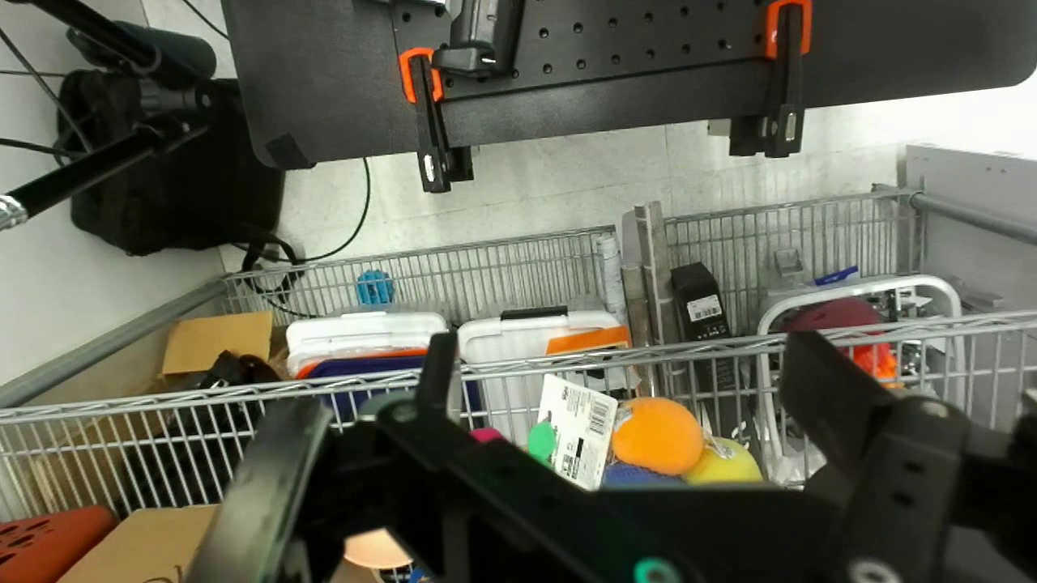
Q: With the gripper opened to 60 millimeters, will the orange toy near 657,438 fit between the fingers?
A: no
